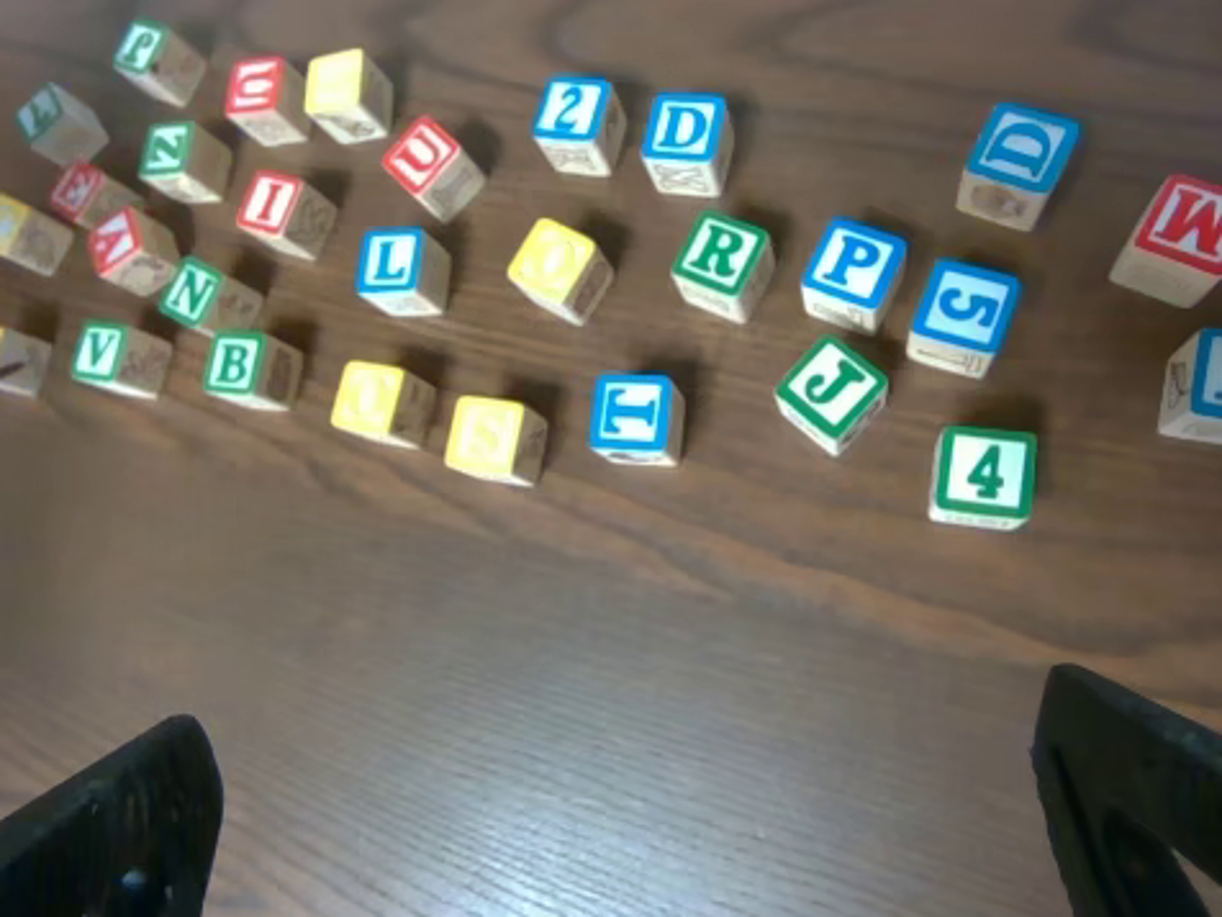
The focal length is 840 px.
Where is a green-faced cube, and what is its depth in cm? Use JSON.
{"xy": [830, 389], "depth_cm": 30.3}
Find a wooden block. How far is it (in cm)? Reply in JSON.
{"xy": [1179, 255], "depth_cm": 27.7}
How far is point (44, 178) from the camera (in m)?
0.495
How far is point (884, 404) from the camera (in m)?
0.326
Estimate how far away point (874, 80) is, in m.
0.353
